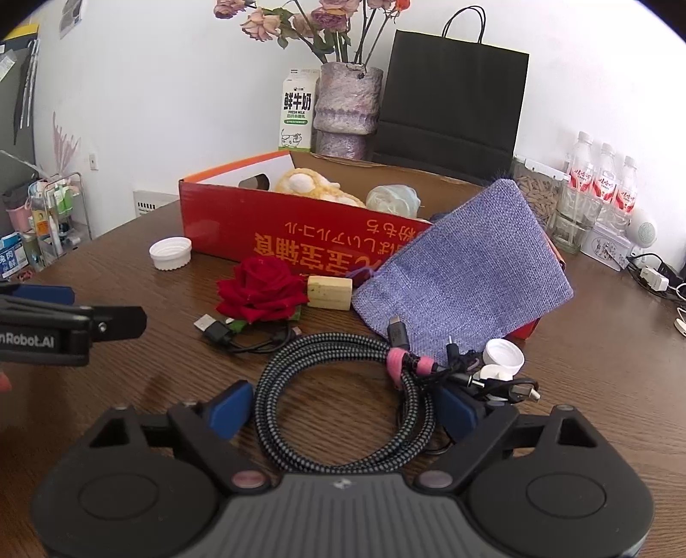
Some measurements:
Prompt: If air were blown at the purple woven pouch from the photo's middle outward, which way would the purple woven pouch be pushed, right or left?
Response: right

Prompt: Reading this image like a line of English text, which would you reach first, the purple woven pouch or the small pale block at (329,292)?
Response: the small pale block

